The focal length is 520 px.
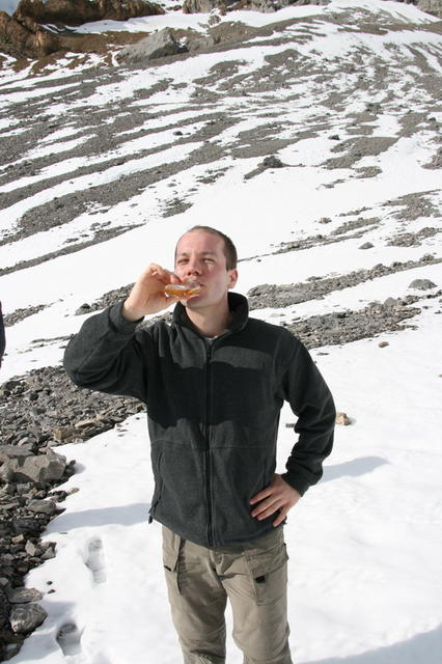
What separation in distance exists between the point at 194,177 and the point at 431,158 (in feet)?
48.2

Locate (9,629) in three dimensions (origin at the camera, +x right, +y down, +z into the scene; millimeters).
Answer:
(-1464, 2061, 3611)

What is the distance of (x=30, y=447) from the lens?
6.54 meters

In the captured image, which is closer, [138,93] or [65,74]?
[138,93]

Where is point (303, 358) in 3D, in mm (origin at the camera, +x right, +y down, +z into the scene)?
(408, 131, 2574)

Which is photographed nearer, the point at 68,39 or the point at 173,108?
the point at 173,108

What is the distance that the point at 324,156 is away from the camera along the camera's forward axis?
3472 centimetres

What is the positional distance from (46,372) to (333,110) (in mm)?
45314

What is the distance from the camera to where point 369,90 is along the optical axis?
180ft

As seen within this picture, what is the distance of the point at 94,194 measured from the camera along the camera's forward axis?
107 ft

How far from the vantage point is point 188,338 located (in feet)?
8.27

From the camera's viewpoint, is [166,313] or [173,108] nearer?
[166,313]

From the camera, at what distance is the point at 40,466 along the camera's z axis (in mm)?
5867

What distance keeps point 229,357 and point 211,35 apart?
8739 centimetres

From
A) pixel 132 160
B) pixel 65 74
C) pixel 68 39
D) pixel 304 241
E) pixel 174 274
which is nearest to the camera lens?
pixel 174 274

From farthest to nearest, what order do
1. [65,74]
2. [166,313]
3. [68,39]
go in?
1. [68,39]
2. [65,74]
3. [166,313]

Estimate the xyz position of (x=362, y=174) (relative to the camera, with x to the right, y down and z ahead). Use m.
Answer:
(8.34, -9.25, 30.66)

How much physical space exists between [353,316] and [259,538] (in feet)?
31.6

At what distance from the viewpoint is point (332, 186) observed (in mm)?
29344

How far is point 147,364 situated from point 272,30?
79.5 m

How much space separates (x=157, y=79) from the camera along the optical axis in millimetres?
57750

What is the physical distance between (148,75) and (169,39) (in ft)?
45.3

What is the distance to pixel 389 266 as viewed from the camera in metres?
16.0
